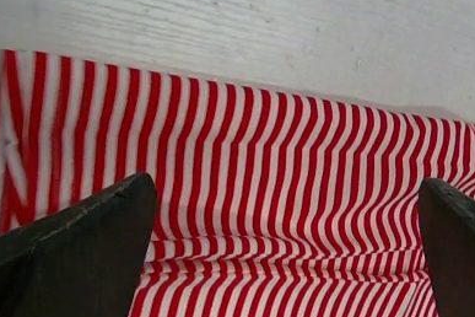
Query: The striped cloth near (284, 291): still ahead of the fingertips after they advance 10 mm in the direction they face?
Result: Yes.
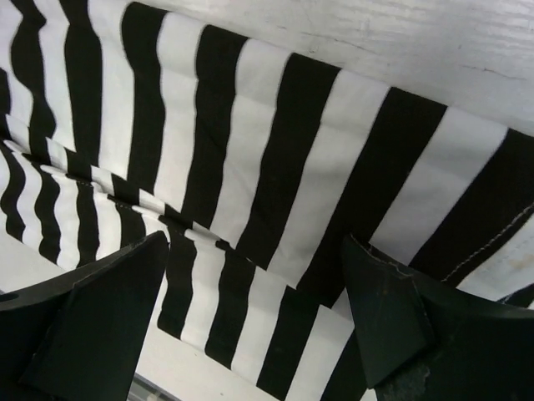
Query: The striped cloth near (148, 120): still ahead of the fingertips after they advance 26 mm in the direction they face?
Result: Yes.
